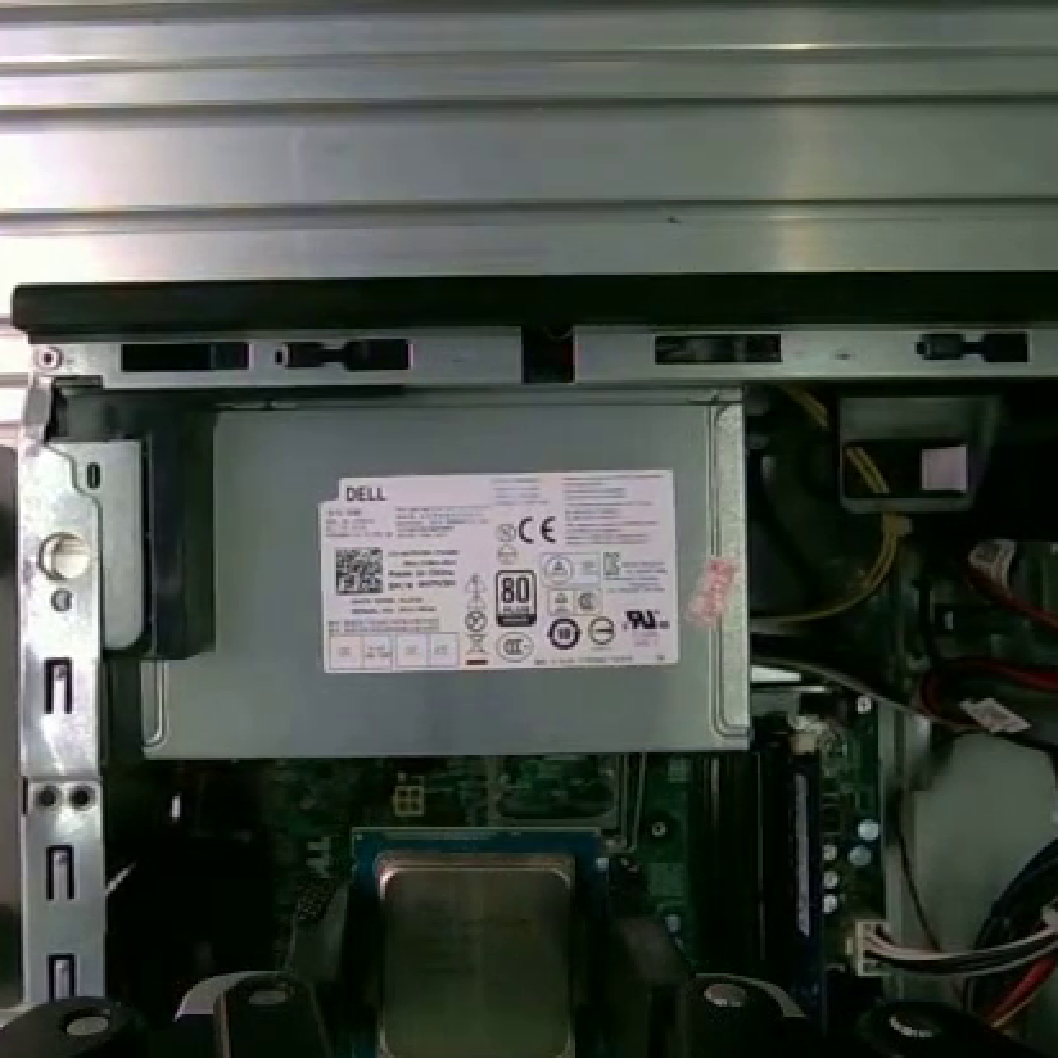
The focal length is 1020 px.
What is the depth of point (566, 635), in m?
0.222
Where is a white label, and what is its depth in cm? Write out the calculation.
Pixel: (450, 571)
Opposite edges: (321, 576), (675, 567)
Size in the image = sqrt((675 - 321)^2 + (576 - 567)^2) = 354 px
Physical size: about 7.7 cm
Depth = focal length * physical size / size in the image = 1020 * 7.7 / 354 = 22.2 cm
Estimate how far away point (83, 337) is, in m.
0.214
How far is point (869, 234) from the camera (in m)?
0.383
